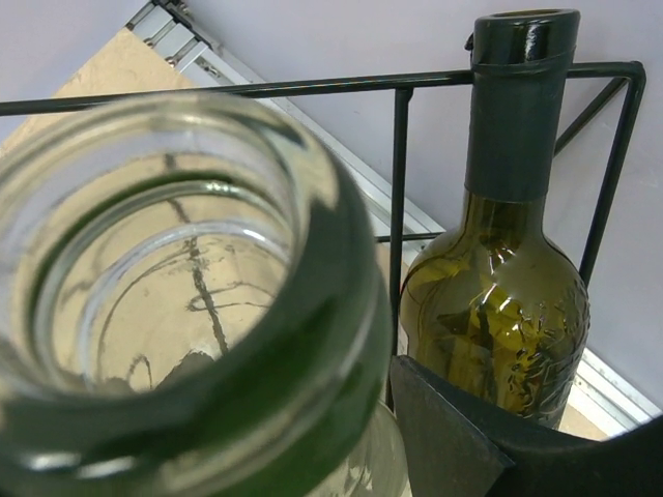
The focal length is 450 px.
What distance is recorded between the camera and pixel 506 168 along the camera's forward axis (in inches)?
5.97

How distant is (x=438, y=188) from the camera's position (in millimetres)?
337

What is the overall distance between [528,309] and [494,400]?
0.040 m

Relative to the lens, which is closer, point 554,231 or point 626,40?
point 626,40

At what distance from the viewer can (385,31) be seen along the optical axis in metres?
0.253

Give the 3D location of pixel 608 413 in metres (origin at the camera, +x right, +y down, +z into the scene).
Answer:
(0.200, 0.119, 0.331)

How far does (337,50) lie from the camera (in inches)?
11.86

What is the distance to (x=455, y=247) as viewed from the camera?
178 millimetres

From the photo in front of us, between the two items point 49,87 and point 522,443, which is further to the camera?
point 49,87

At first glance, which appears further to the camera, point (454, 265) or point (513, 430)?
point (454, 265)

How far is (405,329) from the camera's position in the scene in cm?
19.4

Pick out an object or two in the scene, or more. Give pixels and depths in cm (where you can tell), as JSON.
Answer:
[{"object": "wine rack", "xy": [398, 186], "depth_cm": 18.5}, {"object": "wine bottle", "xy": [171, 259]}, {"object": "dark green bottle", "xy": [497, 299], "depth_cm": 16.6}]

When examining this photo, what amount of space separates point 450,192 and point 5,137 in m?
0.370

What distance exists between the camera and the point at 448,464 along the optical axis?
0.290ft

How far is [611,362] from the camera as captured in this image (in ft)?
1.114

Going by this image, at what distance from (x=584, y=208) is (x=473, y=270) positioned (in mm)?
112

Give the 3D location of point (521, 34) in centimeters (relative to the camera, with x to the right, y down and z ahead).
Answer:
(5.4, -6.1, 13.0)

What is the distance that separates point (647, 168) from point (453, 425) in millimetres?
171
